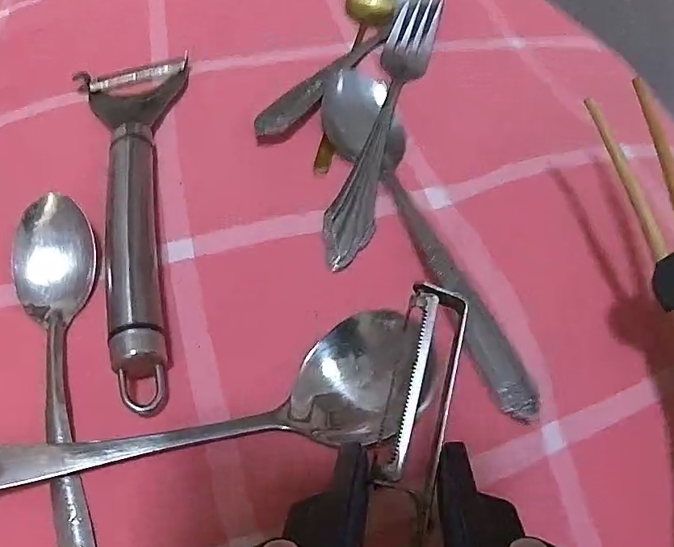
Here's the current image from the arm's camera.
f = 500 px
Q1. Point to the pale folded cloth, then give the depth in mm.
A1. I can't see the pale folded cloth here.

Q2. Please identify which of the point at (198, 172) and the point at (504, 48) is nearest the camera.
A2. The nearer one is the point at (198, 172).

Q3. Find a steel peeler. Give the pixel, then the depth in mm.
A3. (131, 219), 166mm

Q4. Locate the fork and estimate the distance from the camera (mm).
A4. (403, 50), 248mm

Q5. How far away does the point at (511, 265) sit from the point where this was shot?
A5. The camera is 178mm from the point at (511, 265).

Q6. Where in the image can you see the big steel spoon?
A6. (344, 373)

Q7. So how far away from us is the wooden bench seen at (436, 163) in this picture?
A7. No wooden bench in view, so I can't say.

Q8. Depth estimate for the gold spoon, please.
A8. The gold spoon sits about 258mm away.

